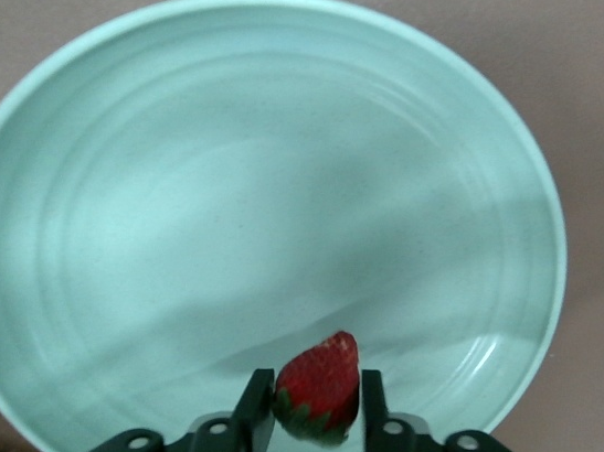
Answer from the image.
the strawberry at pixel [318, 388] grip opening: 2.8 cm
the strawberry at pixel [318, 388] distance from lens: 14.0 cm
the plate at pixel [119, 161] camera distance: 13.5 cm
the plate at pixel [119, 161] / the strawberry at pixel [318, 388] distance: 9.7 cm
